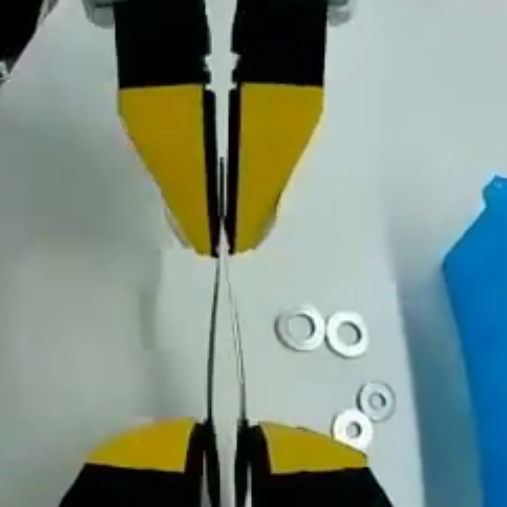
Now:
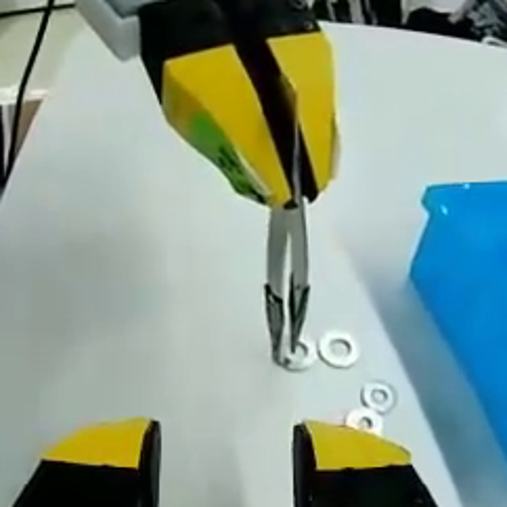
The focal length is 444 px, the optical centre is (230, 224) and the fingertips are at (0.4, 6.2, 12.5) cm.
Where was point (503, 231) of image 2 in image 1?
out of view
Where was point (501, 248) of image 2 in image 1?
out of view
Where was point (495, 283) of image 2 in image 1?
out of view
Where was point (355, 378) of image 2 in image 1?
[357, 373]
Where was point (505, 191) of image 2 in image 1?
out of view
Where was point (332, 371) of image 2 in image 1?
[334, 360]
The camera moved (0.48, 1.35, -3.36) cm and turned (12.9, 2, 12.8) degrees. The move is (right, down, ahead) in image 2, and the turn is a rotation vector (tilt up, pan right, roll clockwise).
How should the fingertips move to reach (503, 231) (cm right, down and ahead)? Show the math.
Same point in image 1: out of view, so can't triangulate
Depth by eye ≈ 22.9 cm
Right of the camera ≈ 16.3 cm
Down from the camera ≈ 0.4 cm
Offset = (right, down, depth) − fingertips = (16.3, 0.4, 22.9) − (0.4, 6.2, 12.5) = (15.9, -5.8, 10.4) cm
Between the fingers? no
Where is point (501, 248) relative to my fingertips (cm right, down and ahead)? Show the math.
Same point in image 1: out of view, so can't triangulate
Depth by eye ≈ 23.6 cm
Right of the camera ≈ 16.6 cm
Down from the camera ≈ 1.4 cm
Offset = (right, down, depth) − fingertips = (16.6, 1.4, 23.6) − (0.4, 6.2, 12.5) = (16.2, -4.8, 11.1) cm
Between the fingers? no
